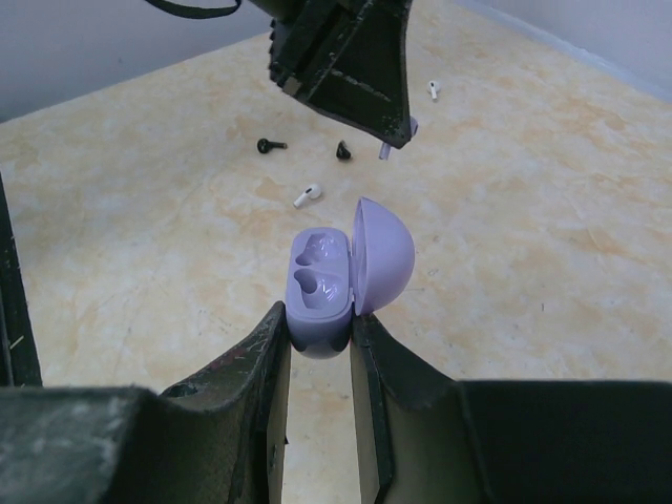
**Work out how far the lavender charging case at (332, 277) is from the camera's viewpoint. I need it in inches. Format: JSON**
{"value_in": 5.0}

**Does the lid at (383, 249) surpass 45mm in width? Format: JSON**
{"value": false}

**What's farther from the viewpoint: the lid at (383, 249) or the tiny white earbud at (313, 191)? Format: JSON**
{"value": "tiny white earbud"}

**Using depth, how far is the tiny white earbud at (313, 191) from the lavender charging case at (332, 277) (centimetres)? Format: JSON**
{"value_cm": 29.2}

